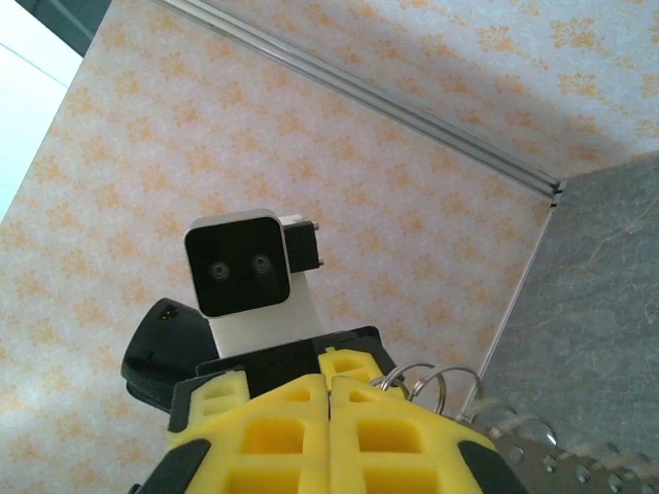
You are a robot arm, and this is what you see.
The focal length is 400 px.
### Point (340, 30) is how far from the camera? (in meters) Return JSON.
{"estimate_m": 0.649}

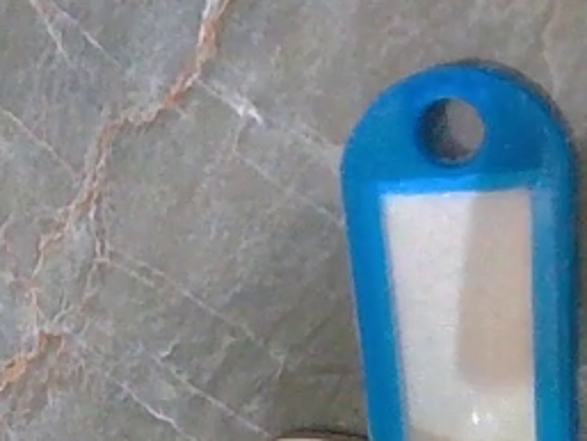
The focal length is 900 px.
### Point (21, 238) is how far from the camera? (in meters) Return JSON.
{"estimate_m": 0.118}

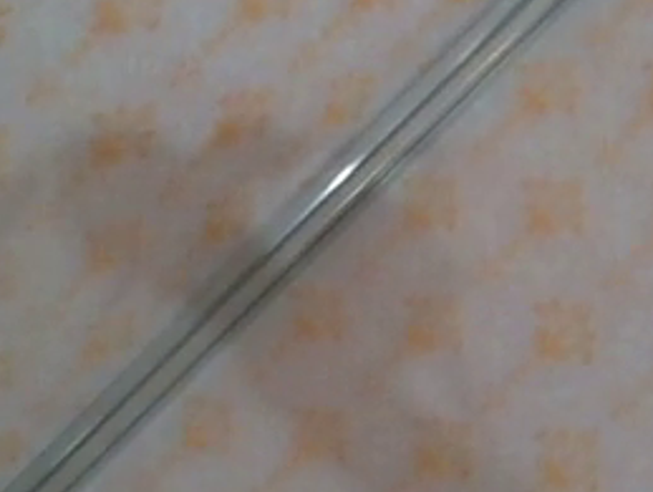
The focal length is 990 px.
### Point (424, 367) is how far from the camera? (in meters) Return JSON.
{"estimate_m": 0.730}

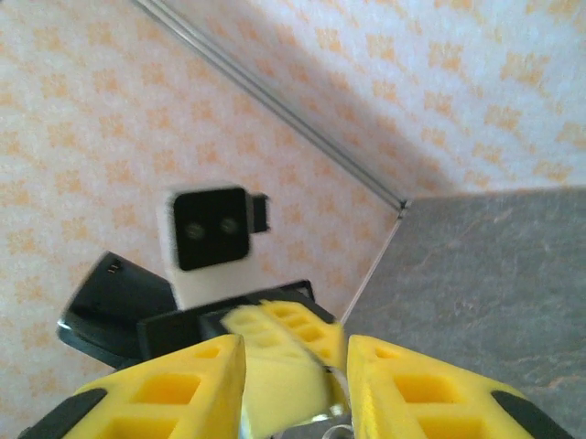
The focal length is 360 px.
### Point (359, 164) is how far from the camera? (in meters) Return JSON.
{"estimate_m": 0.898}

